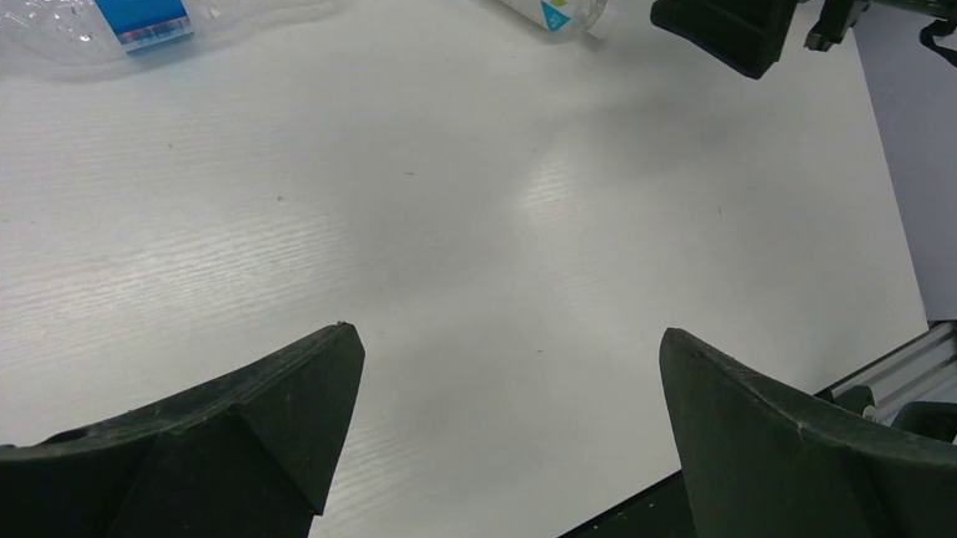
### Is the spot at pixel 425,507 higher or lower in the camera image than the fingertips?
Lower.

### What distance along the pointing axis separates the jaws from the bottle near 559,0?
34.5 centimeters.

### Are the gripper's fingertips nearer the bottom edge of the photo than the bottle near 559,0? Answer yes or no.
Yes.

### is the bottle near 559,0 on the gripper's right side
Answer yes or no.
Yes.

